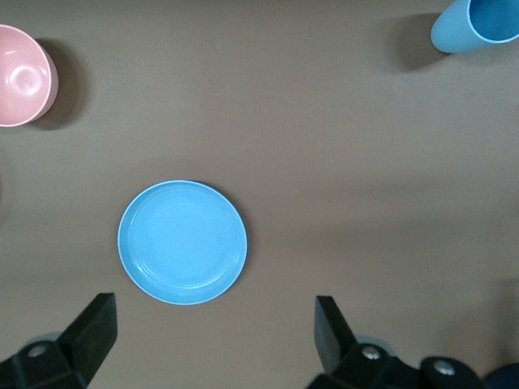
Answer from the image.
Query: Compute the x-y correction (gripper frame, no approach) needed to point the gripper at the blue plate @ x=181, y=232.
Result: 8.0 centimetres to the left; 6.5 centimetres down.
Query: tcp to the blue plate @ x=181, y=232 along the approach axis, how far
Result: 36.8 centimetres.
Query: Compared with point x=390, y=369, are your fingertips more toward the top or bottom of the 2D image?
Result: Top.
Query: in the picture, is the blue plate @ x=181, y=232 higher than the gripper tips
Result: Yes.
